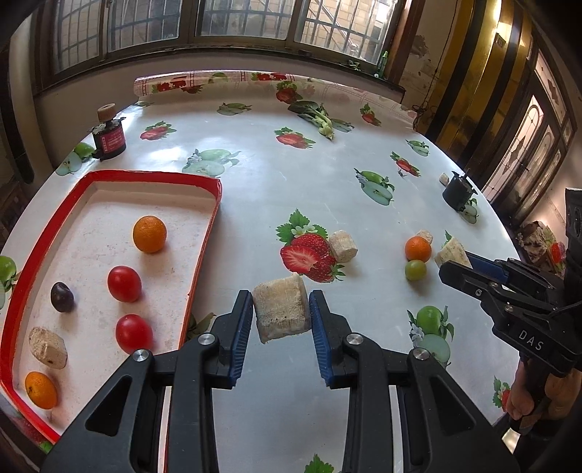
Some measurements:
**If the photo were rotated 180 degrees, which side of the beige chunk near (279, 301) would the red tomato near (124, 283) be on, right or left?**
right

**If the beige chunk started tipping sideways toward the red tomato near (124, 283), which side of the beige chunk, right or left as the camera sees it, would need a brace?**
left

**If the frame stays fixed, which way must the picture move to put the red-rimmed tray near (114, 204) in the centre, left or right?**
right

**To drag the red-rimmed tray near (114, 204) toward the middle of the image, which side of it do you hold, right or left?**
right

